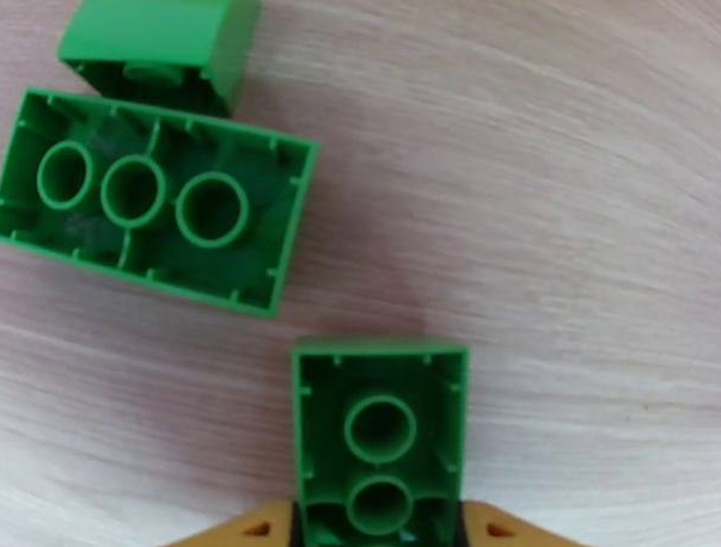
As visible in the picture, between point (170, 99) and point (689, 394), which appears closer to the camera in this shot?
point (170, 99)

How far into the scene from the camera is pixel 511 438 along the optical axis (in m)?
0.114

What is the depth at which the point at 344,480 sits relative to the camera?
0.299 feet

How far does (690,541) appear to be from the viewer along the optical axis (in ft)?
0.403

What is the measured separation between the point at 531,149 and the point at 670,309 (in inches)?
2.34

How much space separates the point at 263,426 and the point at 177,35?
8.3cm

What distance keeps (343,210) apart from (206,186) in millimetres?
32

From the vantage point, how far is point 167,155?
9.6 cm

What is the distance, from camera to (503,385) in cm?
11.3

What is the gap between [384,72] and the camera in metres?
0.109

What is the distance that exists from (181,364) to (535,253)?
0.279 feet

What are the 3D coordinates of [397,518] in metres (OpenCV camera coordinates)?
(0.007, 0.046, 0.087)

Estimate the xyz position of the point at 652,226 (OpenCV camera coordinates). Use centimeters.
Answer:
(7.8, -1.3, 11.7)

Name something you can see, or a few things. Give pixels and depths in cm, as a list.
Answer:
- upside-down green lego (379, 430): 9.5 cm

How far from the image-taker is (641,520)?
0.392ft

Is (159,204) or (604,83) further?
(604,83)

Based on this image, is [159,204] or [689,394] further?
[689,394]

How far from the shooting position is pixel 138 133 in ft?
0.304
